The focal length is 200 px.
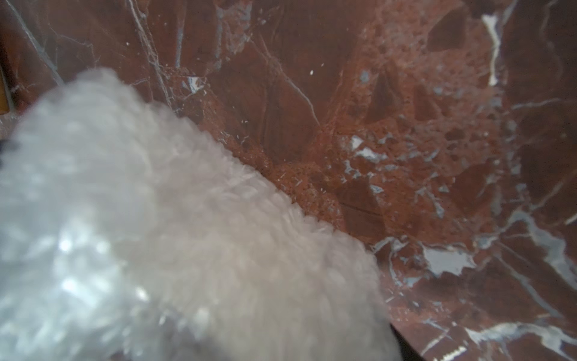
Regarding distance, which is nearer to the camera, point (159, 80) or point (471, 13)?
point (471, 13)

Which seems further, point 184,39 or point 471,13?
point 184,39

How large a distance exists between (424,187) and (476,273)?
1.80 inches

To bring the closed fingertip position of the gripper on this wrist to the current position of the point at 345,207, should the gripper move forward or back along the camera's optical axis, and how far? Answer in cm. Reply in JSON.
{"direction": "forward", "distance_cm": 1.8}

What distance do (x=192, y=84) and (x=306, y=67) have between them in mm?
77

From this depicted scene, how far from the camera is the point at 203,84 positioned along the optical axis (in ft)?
0.43

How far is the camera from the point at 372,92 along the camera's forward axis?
10.2cm

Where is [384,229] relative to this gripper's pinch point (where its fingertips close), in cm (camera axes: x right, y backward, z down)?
(5.4, -1.4, -2.6)

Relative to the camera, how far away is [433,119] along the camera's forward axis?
95mm

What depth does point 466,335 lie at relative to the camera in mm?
103

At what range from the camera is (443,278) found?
103 mm

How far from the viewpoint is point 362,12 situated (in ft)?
0.32

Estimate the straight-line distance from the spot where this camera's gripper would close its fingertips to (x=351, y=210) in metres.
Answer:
0.06

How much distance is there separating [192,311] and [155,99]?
0.14 m

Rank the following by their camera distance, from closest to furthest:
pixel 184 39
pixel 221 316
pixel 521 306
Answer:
pixel 221 316 → pixel 521 306 → pixel 184 39

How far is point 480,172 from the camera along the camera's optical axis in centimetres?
9.2

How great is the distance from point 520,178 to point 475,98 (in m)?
0.04

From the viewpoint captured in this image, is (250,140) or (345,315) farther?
(250,140)

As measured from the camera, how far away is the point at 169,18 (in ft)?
0.44

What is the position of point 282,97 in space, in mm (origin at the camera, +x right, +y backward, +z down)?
(0, -117, -45)

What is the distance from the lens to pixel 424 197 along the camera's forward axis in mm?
101

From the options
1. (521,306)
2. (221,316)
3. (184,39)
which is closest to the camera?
(221,316)

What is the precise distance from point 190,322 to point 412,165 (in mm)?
114

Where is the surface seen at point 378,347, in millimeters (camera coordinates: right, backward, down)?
(31, -64, 49)

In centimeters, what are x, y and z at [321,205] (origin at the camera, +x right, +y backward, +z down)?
(2.3, -11.8, 1.3)

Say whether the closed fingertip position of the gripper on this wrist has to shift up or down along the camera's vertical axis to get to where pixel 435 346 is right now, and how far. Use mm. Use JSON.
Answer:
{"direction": "down", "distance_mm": 32}

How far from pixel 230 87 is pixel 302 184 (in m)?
0.07
